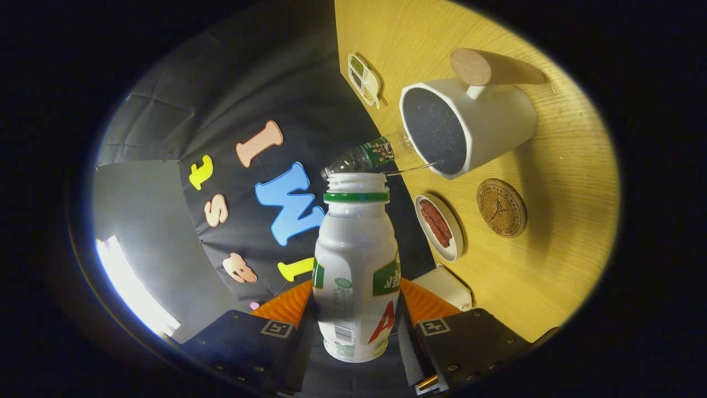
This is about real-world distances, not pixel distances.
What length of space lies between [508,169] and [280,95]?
103.1 cm

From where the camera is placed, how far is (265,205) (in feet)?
2.680

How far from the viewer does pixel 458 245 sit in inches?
12.49

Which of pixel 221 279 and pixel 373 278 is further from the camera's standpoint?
pixel 221 279

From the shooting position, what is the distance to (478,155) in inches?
3.22

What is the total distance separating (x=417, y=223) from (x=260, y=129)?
0.944 meters

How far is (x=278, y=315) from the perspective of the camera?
0.076 m

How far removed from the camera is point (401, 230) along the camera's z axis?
0.771 meters

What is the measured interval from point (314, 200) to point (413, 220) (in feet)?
1.490

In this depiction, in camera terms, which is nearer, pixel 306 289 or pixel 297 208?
pixel 306 289

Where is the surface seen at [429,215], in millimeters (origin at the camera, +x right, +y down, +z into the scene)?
(174, 28, 424)

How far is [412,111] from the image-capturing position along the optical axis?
0.122 metres

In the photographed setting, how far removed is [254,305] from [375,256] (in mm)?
1334

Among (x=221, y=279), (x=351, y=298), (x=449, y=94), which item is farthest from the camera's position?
(x=221, y=279)

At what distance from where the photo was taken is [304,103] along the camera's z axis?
736 millimetres

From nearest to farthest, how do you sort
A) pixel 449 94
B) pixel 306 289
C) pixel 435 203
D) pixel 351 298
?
1. pixel 449 94
2. pixel 351 298
3. pixel 306 289
4. pixel 435 203

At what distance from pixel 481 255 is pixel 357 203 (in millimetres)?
323

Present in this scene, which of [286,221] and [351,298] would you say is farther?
[286,221]

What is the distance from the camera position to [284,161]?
78.5cm

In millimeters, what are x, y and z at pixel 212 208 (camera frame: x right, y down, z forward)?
(-904, 15, 851)

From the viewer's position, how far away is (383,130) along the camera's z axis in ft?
1.705

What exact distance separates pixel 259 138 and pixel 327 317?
3.179 ft

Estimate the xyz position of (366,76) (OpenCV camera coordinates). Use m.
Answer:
(0.017, -0.357, 0.327)
